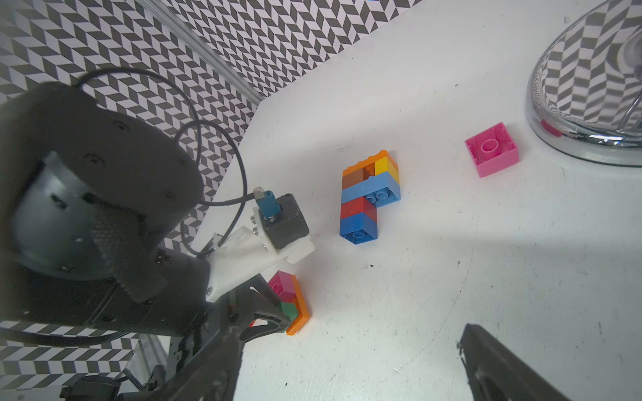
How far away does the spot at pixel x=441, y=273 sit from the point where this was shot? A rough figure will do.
19cm or so.

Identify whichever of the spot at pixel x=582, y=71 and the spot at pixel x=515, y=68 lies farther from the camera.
The spot at pixel x=515, y=68, it's more distant.

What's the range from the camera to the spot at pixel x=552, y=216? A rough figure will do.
About 16cm.

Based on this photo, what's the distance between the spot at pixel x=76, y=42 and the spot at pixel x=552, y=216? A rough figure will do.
Close to 89cm.

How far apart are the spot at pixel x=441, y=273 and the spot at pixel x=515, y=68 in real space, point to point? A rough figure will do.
Around 21cm, point to point.

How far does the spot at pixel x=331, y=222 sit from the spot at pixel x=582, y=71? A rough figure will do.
Looks like 26cm.

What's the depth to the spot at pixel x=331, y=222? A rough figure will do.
Looks like 29cm.

